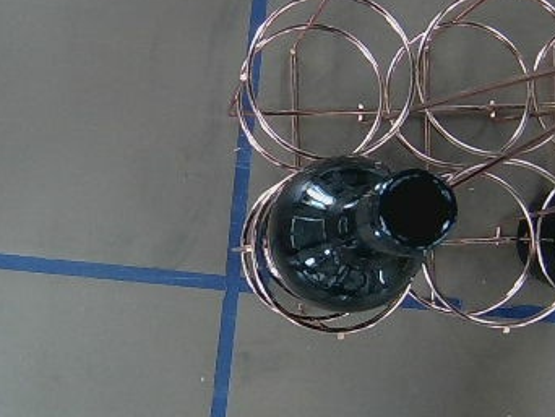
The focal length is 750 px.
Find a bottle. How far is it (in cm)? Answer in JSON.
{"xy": [372, 216], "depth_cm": 24.3}
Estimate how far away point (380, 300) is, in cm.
33.4
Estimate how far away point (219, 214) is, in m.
0.490
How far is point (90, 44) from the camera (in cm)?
48.6
